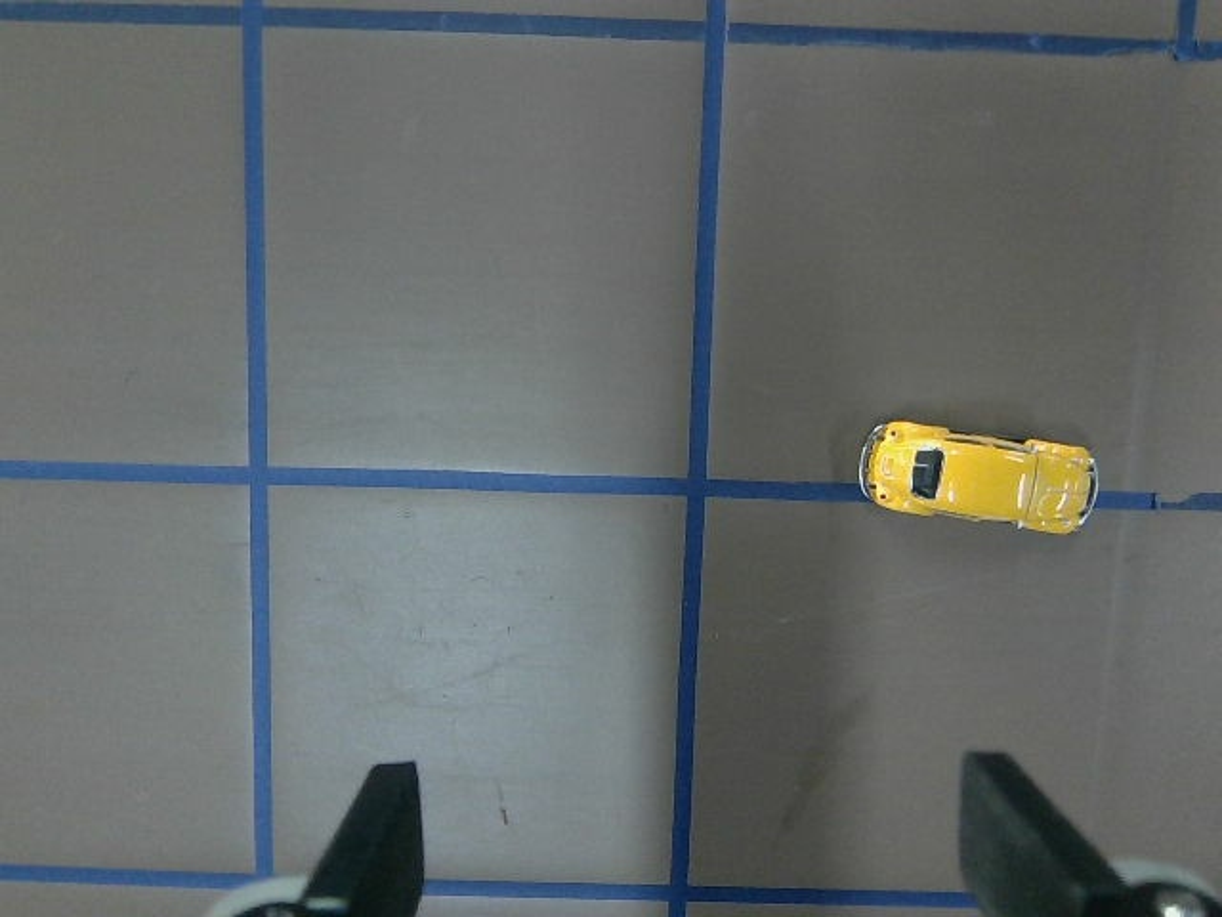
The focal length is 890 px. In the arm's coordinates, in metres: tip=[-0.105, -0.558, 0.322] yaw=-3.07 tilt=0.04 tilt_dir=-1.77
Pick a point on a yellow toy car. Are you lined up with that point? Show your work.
Yellow toy car: at (919, 469)
Where the gripper would land: (637, 522)
Offset right in the image ≈ 0.145 m
Offset up in the image ≈ 0.029 m
Image right, in the arm's axes = (cos(yaw), sin(yaw)) = (cos(-3.07), sin(-3.07)) = (-0.997, -0.072)
Image up, in the arm's axes = (-sin(yaw), cos(yaw)) = (0.072, -0.997)
Move = offset right · image right + offset up · image up = 0.145 · (-0.997, -0.072) + 0.029 · (0.072, -0.997) = (-0.142, -0.039) m
New position = tip + move = (-0.105, -0.558) + (-0.142, -0.039) = (-0.247, -0.597) m
Length of the move = √((-0.142)² + (-0.039)²) = 0.147 m
Lined up (within 0.02 m)? 0.147 ≥ 0.02, so no
